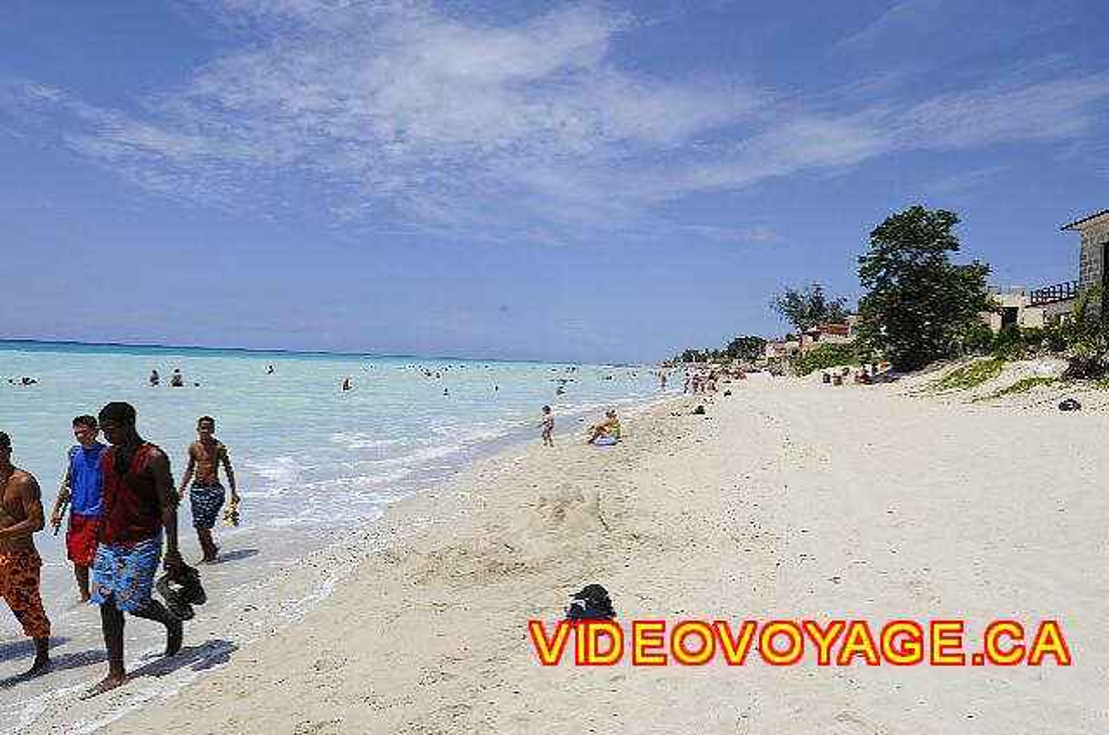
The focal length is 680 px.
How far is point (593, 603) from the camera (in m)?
5.21
